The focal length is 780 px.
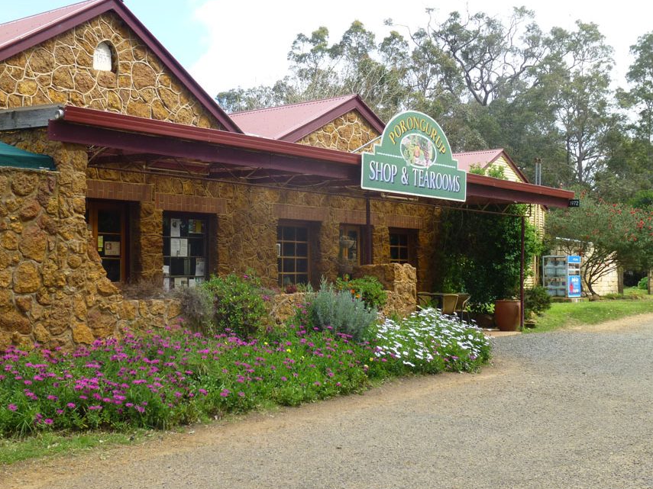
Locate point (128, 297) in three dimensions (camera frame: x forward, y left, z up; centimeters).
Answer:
(942, 240, -65)

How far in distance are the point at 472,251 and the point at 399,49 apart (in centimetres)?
3200

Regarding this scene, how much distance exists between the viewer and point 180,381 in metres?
7.13

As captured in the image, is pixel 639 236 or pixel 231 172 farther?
pixel 639 236

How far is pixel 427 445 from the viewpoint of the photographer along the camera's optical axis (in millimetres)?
6259

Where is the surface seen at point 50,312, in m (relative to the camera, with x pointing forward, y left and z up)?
(7.82, 2.79, -0.69)

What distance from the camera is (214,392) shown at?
7.14m

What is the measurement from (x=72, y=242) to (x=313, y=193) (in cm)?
702

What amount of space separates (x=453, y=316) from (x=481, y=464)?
10043 millimetres

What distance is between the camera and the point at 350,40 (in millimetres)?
45456

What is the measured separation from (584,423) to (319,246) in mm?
8233

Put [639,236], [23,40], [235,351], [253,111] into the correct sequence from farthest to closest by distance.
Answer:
[639,236] > [253,111] > [23,40] > [235,351]

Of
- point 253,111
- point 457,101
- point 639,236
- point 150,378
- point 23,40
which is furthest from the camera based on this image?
point 457,101

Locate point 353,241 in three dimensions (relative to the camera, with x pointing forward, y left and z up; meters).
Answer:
(15.08, -0.52, 0.06)

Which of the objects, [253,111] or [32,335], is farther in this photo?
[253,111]

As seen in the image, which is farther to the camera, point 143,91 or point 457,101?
point 457,101

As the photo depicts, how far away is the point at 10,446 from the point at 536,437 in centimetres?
417

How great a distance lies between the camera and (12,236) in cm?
760

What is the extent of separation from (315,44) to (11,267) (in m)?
39.4

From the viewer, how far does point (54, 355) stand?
7563 millimetres

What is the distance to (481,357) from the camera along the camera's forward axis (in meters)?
10.9

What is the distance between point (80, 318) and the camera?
8038 millimetres

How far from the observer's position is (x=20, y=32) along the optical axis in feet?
37.6
